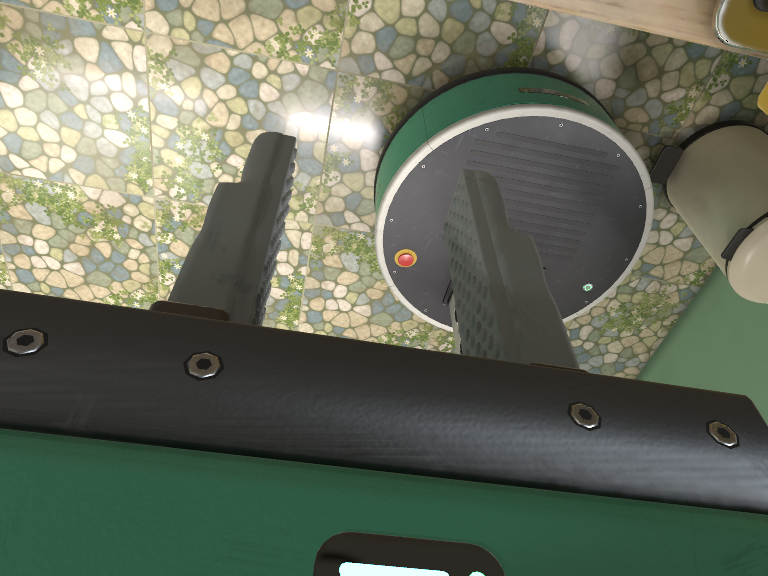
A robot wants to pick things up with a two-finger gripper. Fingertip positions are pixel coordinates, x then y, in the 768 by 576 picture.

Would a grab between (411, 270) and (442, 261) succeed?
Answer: No

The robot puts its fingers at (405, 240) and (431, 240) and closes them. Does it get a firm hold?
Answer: No

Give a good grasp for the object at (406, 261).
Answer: [[393, 258], [418, 256]]

